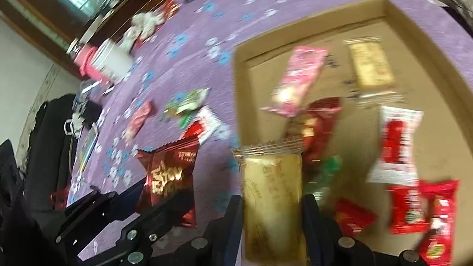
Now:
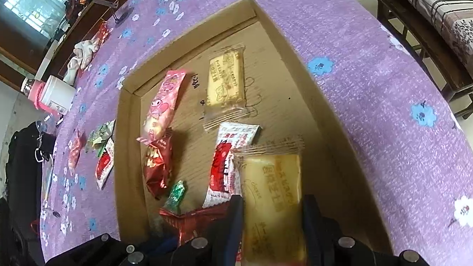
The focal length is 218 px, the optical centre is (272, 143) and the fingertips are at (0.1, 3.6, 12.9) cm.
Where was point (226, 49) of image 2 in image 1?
[364, 39]
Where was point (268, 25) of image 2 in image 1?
[406, 27]
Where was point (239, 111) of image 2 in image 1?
[393, 96]
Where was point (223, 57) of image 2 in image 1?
[365, 45]
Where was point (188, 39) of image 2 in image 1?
[322, 20]
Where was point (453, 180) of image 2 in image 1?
out of view
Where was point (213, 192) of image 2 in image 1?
[384, 164]
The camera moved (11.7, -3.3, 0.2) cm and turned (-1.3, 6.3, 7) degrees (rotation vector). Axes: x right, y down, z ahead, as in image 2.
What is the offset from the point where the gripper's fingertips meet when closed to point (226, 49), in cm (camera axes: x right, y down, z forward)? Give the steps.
In image 1: (364, 39)
Lens distortion: too large to triangulate
Depth ~ 21.8 cm
Right of the camera ~ -5.1 cm
Down from the camera ~ -10.3 cm
From the fingertips = (right, down, depth) - fingertips = (-5.1, -10.3, 21.8) - (0.1, 3.6, 12.9) = (-5.2, -13.9, 8.9) cm
If I closed now, would that point be between the fingertips? no
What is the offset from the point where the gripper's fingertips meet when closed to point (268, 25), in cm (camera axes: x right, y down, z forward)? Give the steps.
In image 1: (406, 27)
Lens distortion: too large to triangulate
Depth ~ 19.3 cm
Right of the camera ~ -0.4 cm
Down from the camera ~ -11.8 cm
From the fingertips = (right, down, depth) - fingertips = (-0.4, -11.8, 19.3) - (0.1, 3.6, 12.9) = (-0.5, -15.4, 6.4) cm
If I closed now, would that point be between the fingertips? no
